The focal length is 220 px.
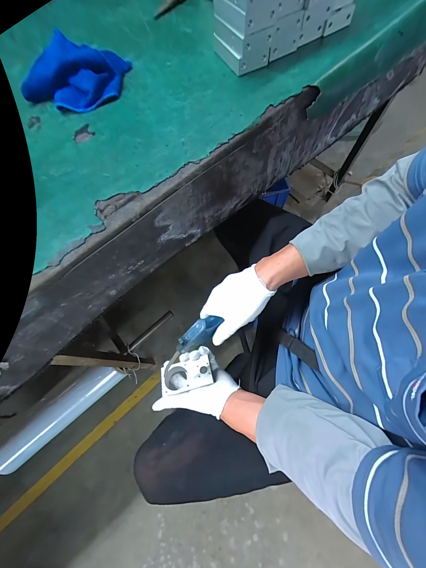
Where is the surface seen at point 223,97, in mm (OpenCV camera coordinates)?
(17, -307, 369)

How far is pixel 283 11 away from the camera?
34.8 cm

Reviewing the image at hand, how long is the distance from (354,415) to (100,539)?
95.0 cm

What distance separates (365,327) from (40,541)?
115.7 centimetres

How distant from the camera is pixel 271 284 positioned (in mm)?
319

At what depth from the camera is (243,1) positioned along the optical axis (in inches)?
12.38

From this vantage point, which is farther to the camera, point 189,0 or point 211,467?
point 189,0

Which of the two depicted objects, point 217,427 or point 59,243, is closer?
point 59,243

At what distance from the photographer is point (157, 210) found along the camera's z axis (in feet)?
1.089

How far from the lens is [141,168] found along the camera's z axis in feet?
1.104

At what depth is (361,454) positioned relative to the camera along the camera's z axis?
0.234 m

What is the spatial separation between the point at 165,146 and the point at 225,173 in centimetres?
10.4

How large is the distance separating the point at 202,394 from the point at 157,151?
16.46 inches

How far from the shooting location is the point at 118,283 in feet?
1.386

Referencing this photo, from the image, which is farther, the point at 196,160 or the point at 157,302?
the point at 157,302

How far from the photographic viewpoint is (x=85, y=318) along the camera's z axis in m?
0.412

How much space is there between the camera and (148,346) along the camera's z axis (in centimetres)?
93.8

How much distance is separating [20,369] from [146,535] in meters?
0.787

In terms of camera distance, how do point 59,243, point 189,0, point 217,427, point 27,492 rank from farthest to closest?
point 27,492 → point 189,0 → point 217,427 → point 59,243

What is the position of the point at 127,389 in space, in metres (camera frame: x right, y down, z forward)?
(-0.338, 0.418, 0.892)

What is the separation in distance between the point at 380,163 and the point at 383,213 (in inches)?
47.12

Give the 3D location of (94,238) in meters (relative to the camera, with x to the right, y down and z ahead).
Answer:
(-0.159, -0.061, 0.302)

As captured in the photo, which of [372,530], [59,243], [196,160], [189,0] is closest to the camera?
[372,530]
